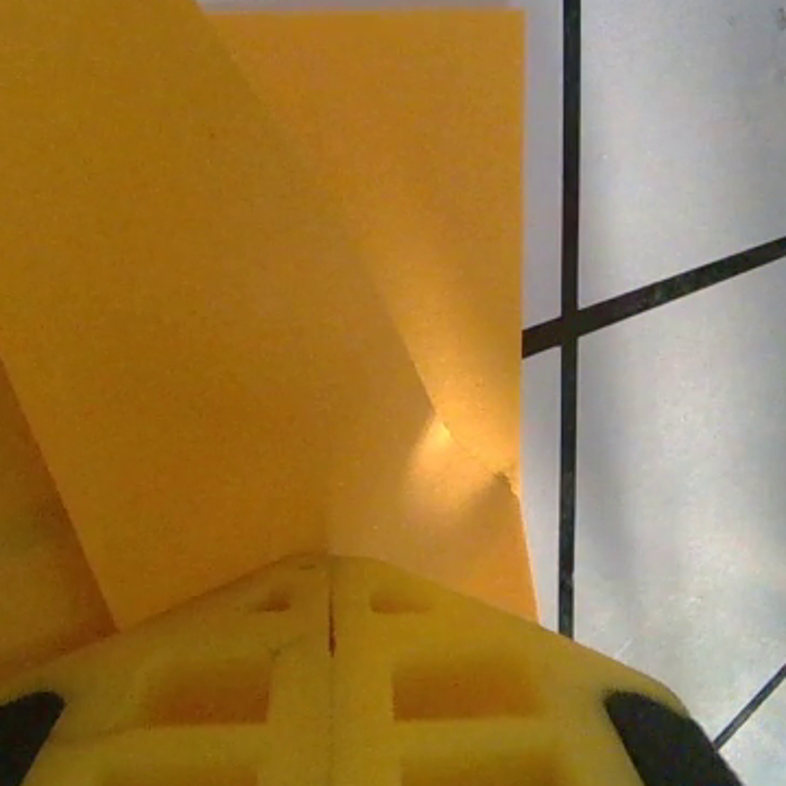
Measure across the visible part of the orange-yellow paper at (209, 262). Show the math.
True size ≈ 3.3 cm
Opposite edges: (13, 384), (325, 192)
Apparent size = √((325 - 13)² + (384 - 192)²) = 366 px
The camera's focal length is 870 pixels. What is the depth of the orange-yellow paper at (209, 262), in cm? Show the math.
Depth = focal length × true size / apparent size = 870 × 3.3 / 366 = 7.8 cm
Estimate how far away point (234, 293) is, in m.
0.08
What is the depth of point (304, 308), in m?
0.08
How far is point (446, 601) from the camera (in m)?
0.08
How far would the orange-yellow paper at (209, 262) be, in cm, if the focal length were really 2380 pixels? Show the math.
Depth = focal length × true size / apparent size = 2380 × 3.3 / 366 = 21.5 cm
